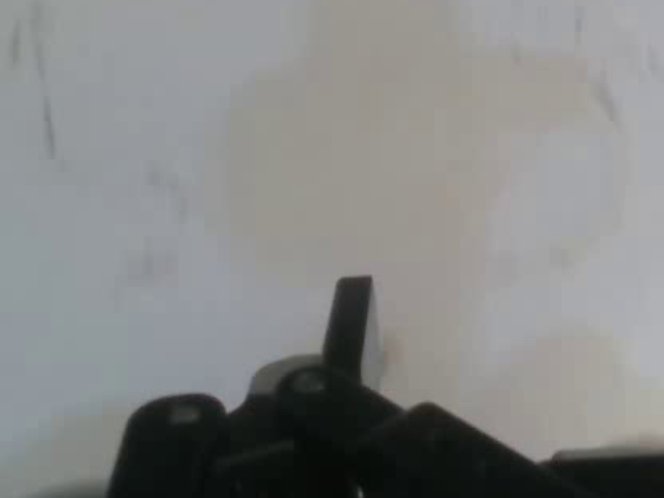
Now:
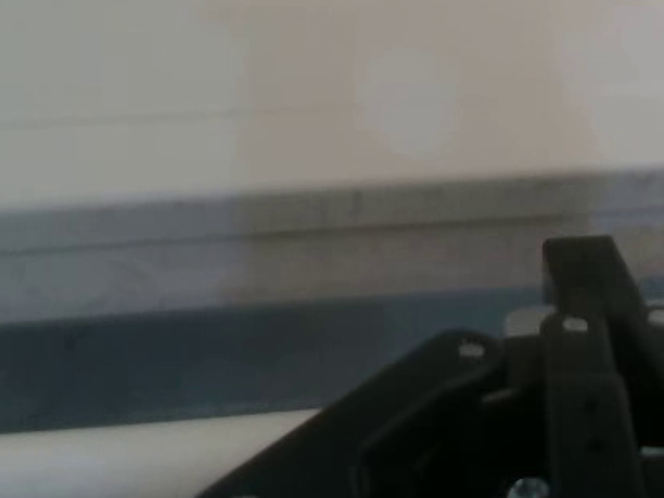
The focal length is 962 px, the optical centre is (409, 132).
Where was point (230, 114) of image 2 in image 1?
out of view
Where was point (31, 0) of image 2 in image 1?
out of view
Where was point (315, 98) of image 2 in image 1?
out of view
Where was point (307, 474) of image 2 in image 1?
on the gripper
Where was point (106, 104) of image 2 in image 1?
out of view
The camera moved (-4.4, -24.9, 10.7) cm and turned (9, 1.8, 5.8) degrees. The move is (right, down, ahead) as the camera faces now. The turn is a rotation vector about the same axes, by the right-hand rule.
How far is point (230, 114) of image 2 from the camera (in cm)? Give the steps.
Same point in image 1: out of view, so can't triangulate
Depth ≈ 20.8 cm
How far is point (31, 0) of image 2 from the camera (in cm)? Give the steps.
Same point in image 1: out of view, so can't triangulate
Depth ≈ 22.6 cm
